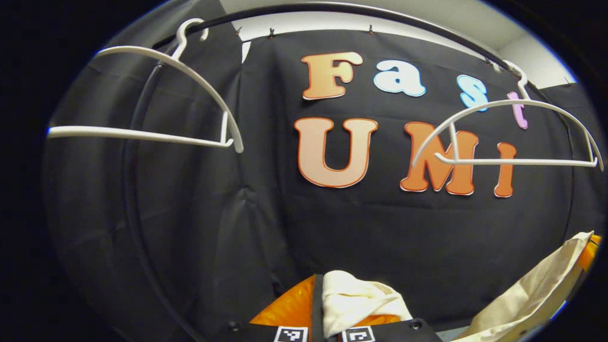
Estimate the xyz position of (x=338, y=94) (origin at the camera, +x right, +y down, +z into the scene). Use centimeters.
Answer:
(13.5, -36.1, 71.5)

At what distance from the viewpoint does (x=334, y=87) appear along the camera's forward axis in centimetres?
72.0

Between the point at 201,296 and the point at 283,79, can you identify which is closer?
the point at 201,296

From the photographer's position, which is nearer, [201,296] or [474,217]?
[201,296]

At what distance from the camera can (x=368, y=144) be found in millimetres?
673

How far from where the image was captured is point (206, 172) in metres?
0.597

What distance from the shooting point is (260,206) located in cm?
80.7

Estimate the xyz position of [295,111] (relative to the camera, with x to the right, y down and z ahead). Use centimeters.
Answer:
(-4.2, -28.7, 77.1)

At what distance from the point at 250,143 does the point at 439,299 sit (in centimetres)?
128.0

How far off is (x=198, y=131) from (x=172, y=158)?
0.150 meters

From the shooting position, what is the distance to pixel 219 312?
46.8 centimetres

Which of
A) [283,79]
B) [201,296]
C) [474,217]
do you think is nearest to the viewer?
[201,296]

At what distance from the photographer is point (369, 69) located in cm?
69.2

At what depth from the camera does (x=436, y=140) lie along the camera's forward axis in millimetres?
579

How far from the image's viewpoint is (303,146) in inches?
29.73

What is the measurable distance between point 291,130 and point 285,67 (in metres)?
0.380

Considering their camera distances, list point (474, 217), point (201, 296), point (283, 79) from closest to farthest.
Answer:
point (201, 296) < point (474, 217) < point (283, 79)

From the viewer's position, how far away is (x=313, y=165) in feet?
2.440

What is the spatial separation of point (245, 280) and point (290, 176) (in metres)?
0.548

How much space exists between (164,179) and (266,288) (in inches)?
28.19

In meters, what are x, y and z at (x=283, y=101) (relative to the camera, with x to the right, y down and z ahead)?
(-0.097, -0.351, 0.791)

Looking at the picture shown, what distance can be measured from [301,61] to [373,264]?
108.7 cm
